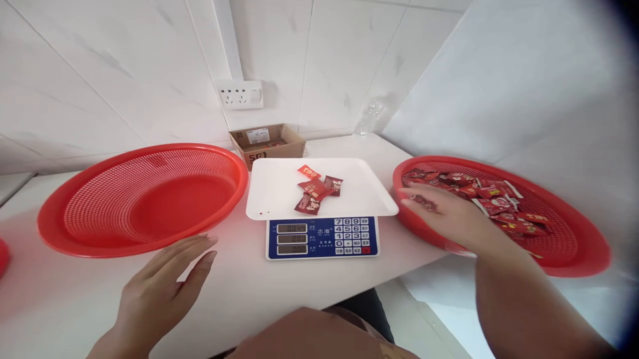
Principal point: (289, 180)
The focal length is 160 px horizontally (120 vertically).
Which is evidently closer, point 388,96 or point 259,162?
point 259,162

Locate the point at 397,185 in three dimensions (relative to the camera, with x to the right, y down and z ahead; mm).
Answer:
(241, 16, 352)

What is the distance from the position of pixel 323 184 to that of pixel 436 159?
32.4 centimetres

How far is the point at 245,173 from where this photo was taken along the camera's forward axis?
0.35 m

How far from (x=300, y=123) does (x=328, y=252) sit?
547mm

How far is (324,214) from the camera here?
1.046 ft

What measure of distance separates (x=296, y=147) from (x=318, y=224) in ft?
1.02

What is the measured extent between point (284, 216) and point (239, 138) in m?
0.40

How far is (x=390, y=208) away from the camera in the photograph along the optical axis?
0.32 m

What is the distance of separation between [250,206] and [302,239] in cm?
13.4

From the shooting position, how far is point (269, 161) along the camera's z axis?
0.39 meters

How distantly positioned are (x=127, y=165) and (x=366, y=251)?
1.998 ft

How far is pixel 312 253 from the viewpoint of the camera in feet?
1.03

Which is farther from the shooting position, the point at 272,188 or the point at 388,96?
the point at 388,96

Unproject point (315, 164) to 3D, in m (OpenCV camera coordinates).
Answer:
(0.066, -0.053, 0.403)

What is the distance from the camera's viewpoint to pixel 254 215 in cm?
29.5

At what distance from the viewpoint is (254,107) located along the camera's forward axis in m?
0.47

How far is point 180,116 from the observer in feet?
1.47

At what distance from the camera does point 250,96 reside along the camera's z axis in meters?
0.43

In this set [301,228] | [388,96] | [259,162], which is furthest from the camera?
[388,96]

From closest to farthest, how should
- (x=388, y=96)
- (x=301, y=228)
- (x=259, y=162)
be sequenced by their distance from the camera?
(x=301, y=228) < (x=259, y=162) < (x=388, y=96)

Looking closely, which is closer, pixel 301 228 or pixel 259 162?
pixel 301 228

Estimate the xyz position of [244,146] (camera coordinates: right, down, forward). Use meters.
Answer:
(-0.167, -0.164, 0.580)
